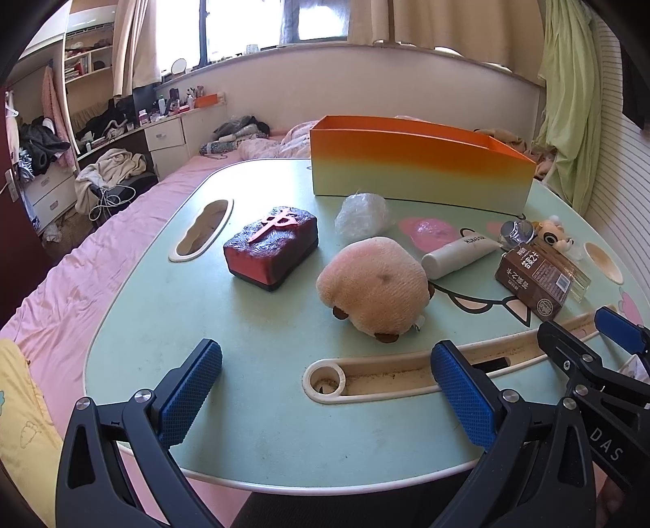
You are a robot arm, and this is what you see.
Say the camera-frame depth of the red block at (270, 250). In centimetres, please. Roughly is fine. 14 cm or so.
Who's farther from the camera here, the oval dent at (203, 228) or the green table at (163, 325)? The oval dent lies farther out.
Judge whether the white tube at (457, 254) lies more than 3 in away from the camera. yes
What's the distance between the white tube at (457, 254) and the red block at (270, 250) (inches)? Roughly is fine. It's about 5 in.
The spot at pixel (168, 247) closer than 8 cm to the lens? no
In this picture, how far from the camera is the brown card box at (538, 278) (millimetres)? About 118 mm from the camera.
